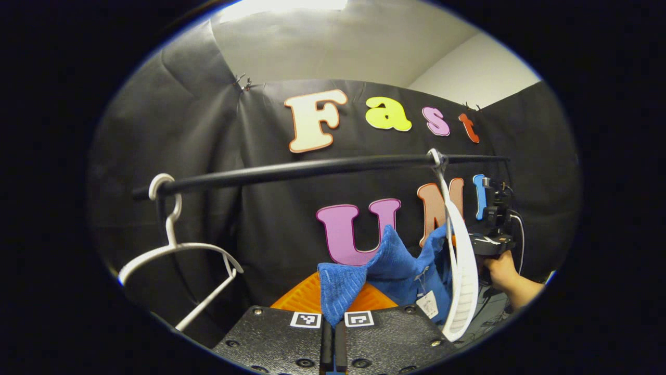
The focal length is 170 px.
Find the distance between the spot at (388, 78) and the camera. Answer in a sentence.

Seen from the camera, the spot at (388, 78) lies at a depth of 143.4 centimetres.

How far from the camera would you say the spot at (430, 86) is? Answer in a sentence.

From the look of it, the spot at (430, 86) is 125.6 centimetres from the camera.

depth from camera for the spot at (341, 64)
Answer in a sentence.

In camera coordinates, the spot at (341, 64) has a depth of 119.5 centimetres.

